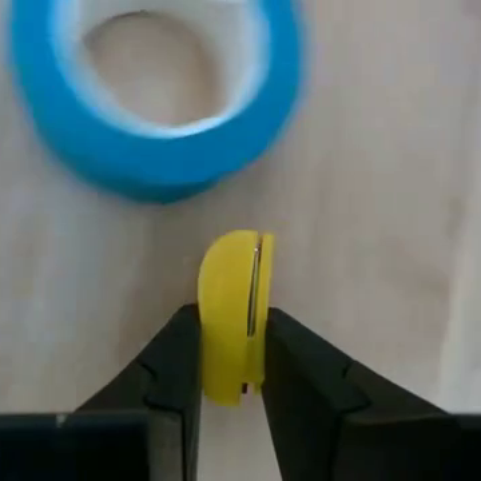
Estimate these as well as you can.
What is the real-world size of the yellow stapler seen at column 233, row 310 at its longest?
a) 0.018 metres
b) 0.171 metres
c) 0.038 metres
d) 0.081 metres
c)
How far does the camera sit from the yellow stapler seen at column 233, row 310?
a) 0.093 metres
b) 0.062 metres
a)
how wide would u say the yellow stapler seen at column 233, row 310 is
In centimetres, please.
1.5 centimetres.
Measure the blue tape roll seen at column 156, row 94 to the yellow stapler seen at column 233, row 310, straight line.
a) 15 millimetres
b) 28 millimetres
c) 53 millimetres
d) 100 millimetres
c)
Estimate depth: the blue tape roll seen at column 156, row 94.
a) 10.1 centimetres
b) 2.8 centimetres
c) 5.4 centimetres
a)
